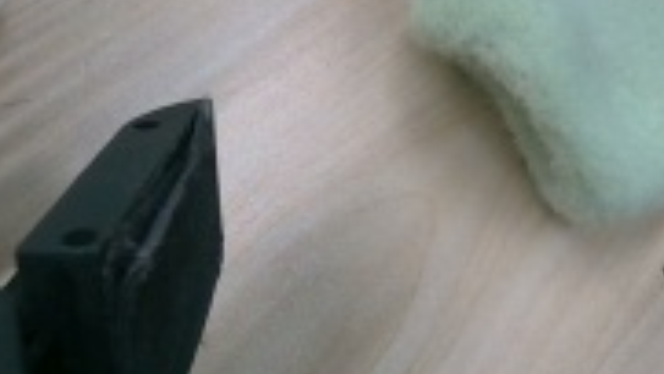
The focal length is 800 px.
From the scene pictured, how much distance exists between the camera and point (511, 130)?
6.60 inches

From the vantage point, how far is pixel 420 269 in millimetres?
152

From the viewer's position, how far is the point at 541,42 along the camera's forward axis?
0.148 meters

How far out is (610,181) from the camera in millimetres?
150

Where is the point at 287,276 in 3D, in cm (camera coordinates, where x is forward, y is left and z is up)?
(14.6, 0.8, -1.6)

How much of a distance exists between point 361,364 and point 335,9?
0.246 ft

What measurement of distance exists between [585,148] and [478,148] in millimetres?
24

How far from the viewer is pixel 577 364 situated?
0.495 feet

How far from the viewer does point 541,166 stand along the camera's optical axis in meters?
0.155

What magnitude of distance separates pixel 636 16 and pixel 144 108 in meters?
0.104

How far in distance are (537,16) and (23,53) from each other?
0.321ft

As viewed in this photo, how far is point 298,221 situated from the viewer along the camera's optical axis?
0.494 ft

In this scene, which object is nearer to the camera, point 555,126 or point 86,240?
point 86,240

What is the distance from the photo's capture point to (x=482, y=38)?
15.0 cm

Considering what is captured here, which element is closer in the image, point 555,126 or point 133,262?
point 133,262

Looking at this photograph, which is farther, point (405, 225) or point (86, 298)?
point (405, 225)

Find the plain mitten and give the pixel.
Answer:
(610, 1)

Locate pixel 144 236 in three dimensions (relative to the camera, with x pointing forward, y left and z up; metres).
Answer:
(0.079, 0.018, -0.005)
